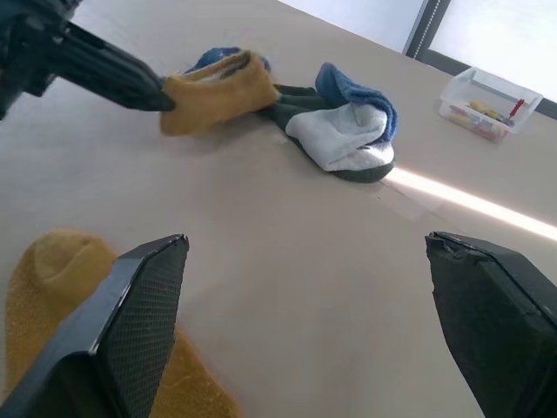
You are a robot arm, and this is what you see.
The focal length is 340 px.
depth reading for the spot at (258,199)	0.27m
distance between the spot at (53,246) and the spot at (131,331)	0.15m
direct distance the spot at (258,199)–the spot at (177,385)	0.15m
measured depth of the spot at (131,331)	0.06m
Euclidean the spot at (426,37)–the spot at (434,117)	0.37m
